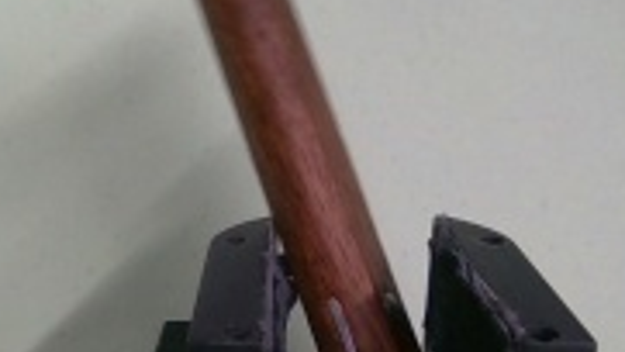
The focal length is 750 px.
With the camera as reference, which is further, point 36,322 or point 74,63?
point 74,63

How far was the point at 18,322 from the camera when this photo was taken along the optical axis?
0.115m

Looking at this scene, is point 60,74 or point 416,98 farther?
point 416,98

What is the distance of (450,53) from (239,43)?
0.097 m

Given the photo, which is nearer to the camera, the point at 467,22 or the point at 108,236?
the point at 108,236

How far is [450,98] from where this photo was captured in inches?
6.94

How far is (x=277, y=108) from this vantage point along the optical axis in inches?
3.74

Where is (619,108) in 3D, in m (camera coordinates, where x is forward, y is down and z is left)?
(0.196, -0.017, -0.079)

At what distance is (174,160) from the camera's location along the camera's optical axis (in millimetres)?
141

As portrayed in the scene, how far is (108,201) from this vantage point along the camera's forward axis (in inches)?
5.18

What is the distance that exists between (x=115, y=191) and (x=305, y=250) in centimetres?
5.5

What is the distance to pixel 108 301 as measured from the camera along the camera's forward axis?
12.2 cm

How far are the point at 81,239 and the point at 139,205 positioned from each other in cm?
1.3

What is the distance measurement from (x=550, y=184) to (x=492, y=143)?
1.6 centimetres

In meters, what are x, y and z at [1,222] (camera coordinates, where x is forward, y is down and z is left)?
(0.123, 0.008, 0.052)

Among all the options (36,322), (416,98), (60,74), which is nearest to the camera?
(36,322)

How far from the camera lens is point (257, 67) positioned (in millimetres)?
96

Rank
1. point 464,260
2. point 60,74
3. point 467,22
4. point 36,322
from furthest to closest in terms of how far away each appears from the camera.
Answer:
point 467,22 > point 60,74 > point 36,322 > point 464,260

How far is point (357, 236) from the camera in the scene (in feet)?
0.303

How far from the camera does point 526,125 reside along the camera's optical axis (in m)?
0.180

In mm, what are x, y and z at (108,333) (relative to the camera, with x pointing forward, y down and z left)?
(119, 26, 33)

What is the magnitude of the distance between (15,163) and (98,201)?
16 millimetres
